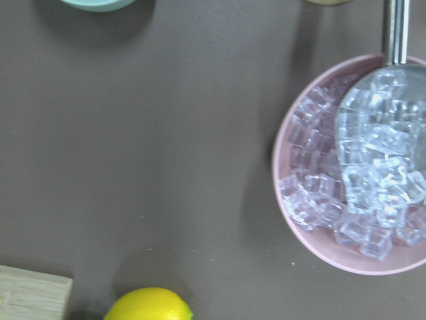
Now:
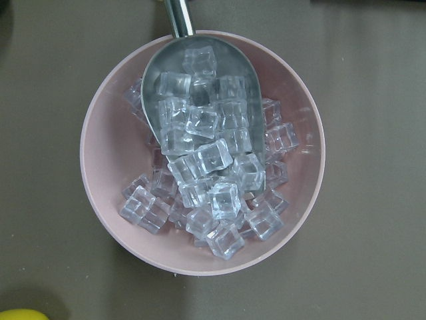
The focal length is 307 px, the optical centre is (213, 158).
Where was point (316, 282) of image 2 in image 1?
out of view
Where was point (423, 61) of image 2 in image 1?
out of view
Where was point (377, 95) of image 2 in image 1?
out of view
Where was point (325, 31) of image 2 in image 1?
out of view
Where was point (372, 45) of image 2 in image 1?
out of view
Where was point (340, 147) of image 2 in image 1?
out of view
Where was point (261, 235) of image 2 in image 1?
out of view
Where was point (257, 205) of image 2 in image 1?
out of view
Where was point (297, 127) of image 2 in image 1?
out of view
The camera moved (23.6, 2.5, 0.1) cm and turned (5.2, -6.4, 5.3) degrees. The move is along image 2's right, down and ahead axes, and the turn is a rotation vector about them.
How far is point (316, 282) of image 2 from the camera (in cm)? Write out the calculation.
Same point in image 1: out of view, so can't triangulate
Depth ≈ 33.5 cm
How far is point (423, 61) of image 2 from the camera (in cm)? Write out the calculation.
Same point in image 1: out of view, so can't triangulate
Depth ≈ 34.5 cm
